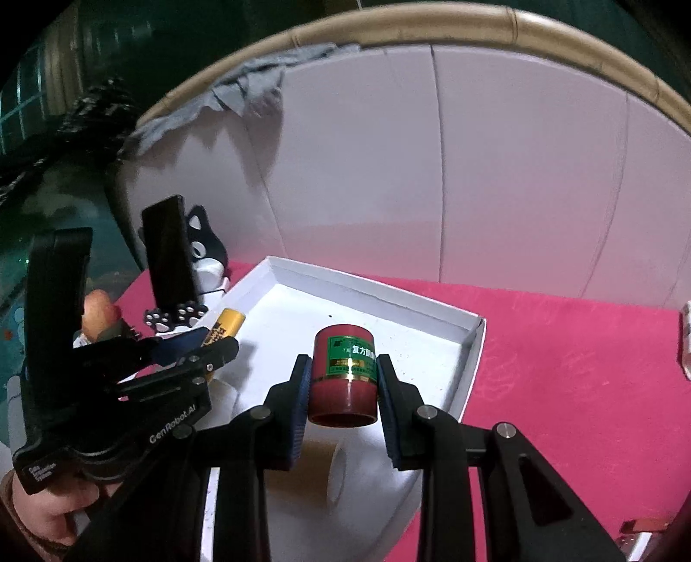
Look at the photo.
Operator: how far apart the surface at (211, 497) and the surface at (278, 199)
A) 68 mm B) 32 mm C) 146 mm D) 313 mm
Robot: D
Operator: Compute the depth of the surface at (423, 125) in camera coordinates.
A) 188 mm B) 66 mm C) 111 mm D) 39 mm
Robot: A
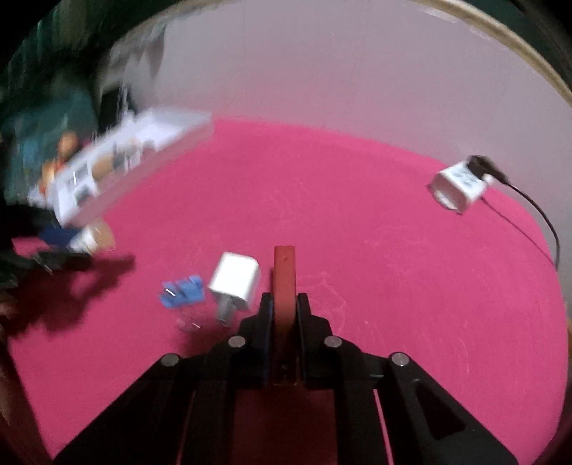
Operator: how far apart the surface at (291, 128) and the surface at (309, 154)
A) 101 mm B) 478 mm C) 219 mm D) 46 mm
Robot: A
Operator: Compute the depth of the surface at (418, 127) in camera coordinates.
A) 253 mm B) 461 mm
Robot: A
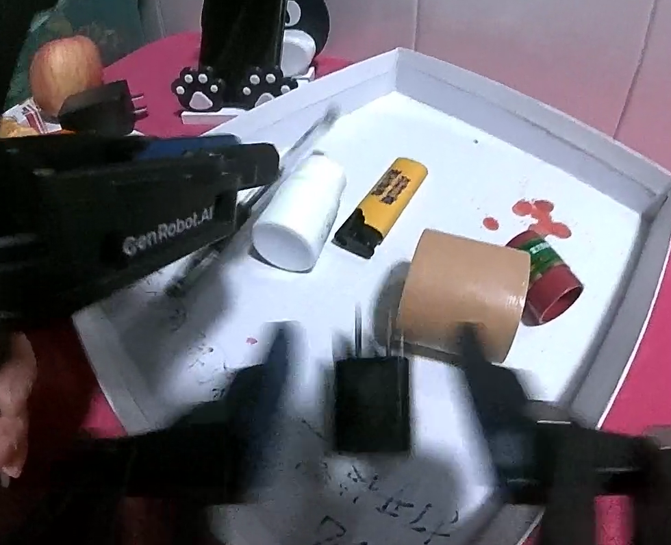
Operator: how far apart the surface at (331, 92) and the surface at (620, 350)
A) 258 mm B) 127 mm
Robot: A
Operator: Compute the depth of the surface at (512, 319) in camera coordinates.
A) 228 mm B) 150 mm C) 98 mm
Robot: B
